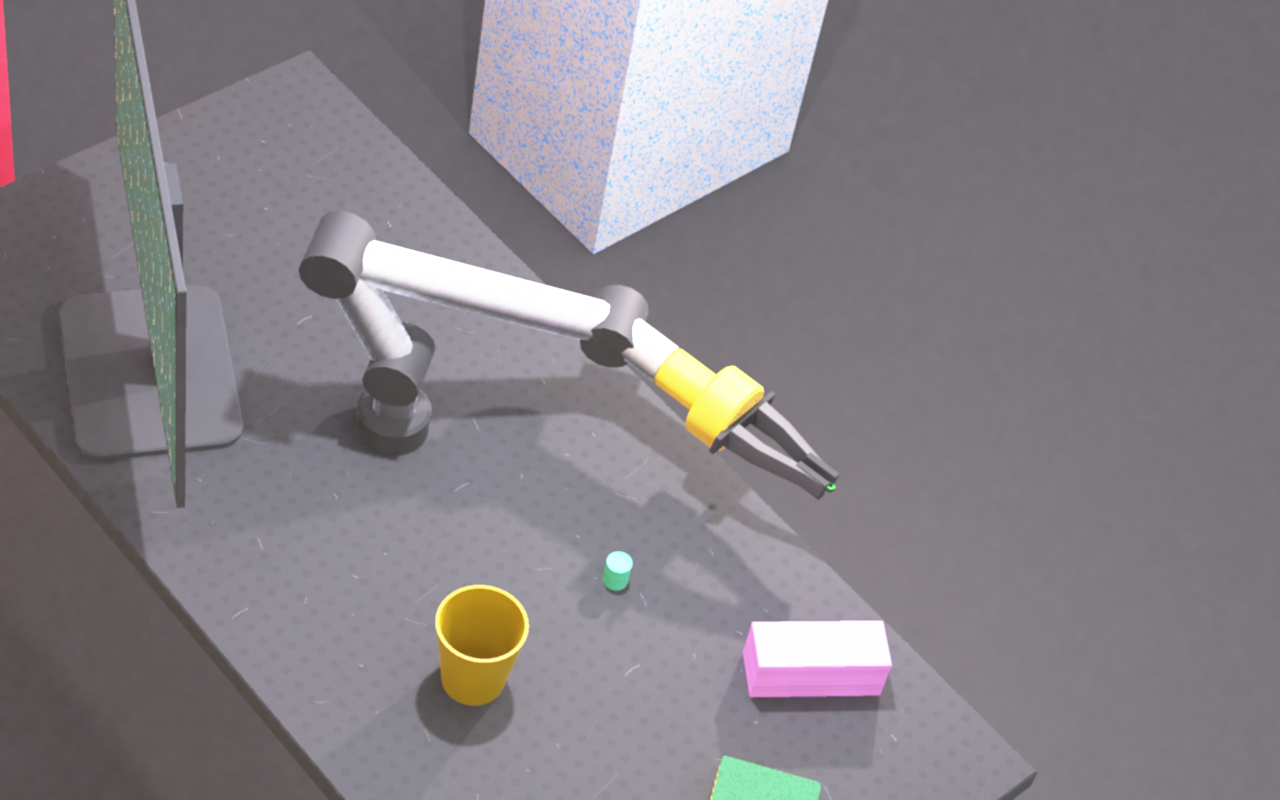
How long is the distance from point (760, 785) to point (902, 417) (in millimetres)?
1275

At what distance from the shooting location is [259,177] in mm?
2847

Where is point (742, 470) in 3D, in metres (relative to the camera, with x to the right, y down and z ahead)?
(0.141, 0.097, 3.487)

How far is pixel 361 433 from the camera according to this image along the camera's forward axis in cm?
261.9

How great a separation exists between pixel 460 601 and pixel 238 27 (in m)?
1.73

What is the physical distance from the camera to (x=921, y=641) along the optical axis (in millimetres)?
3344

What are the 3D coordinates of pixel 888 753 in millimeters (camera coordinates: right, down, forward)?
(243, 346, 2474)

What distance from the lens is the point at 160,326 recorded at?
2392mm

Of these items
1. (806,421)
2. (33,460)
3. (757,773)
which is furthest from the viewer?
(806,421)

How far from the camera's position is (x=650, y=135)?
3581 mm

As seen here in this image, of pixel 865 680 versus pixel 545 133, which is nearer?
pixel 865 680

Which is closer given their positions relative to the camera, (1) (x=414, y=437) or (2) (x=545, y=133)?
(1) (x=414, y=437)

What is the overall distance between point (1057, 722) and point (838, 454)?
495 mm

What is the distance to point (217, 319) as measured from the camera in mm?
2693

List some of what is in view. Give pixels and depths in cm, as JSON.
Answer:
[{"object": "cylinder", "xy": [617, 571], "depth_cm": 252.9}, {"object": "monitor", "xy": [118, 318], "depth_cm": 267.4}]

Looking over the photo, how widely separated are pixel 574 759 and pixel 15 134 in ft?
5.58

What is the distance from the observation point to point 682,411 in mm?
3539

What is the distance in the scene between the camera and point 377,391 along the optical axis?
2.56m
